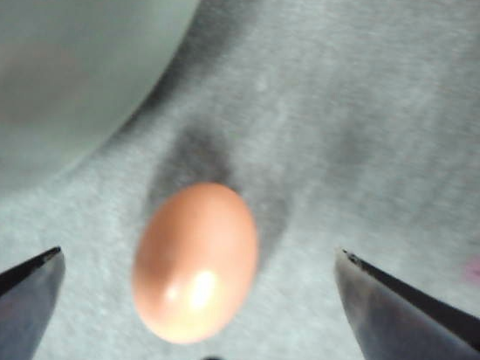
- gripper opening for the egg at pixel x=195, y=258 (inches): 1.6
